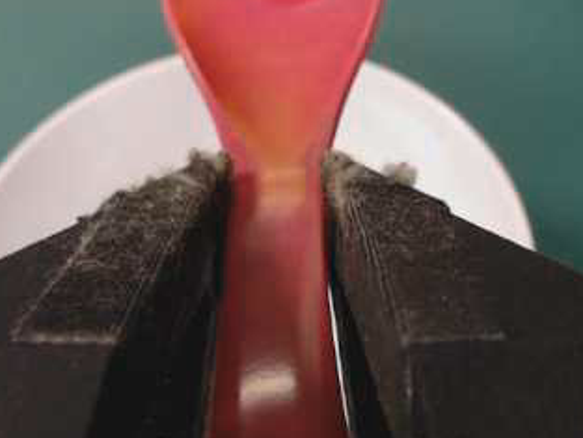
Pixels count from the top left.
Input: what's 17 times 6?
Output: 102
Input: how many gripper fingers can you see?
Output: two
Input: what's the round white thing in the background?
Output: a bowl or plate
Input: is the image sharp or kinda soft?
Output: It's fairly soft and low-res, with the background blurry.
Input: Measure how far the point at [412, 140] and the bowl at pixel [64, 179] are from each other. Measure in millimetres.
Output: Approx. 102 millimetres.
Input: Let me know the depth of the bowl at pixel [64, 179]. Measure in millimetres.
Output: Approx. 355 millimetres.
